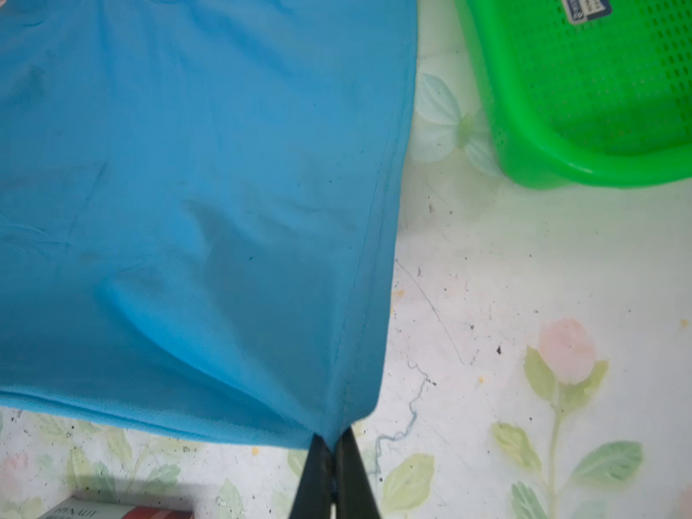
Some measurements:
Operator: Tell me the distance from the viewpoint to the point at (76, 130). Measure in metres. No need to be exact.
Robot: Approximately 0.30 metres.
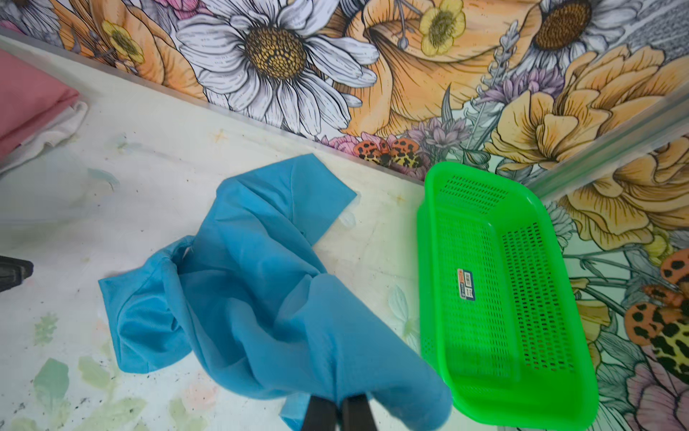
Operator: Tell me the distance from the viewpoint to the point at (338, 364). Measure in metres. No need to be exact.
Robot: Approximately 0.08 metres.
